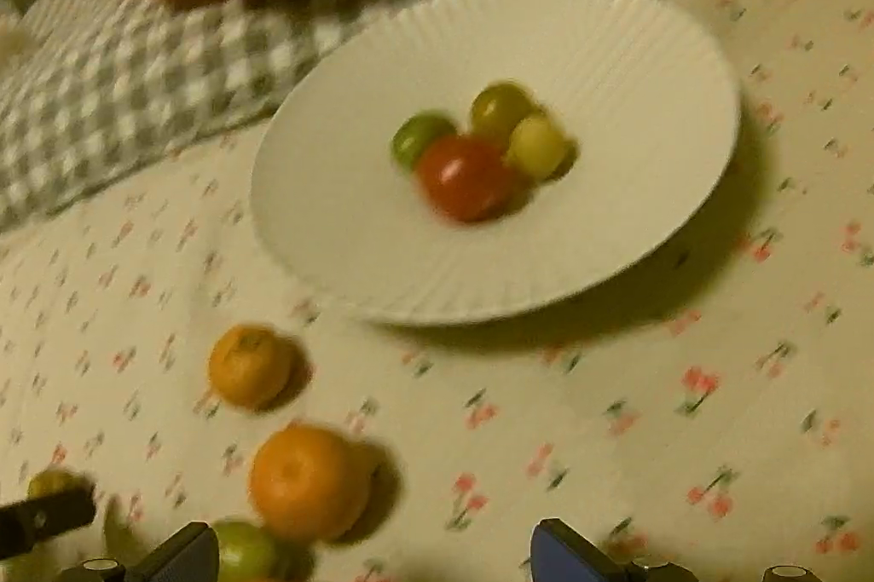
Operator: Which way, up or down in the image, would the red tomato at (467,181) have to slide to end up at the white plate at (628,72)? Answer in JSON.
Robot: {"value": "up"}
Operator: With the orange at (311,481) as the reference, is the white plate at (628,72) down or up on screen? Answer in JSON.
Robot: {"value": "up"}
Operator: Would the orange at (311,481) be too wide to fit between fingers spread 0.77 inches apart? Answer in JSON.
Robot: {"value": true}
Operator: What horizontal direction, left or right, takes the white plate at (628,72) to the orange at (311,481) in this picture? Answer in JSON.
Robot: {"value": "left"}
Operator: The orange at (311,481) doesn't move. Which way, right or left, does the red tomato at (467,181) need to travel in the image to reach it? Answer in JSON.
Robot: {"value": "left"}
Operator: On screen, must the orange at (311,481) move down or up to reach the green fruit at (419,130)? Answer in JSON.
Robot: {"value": "up"}
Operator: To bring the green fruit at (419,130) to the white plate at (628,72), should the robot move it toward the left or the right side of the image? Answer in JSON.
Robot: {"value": "right"}
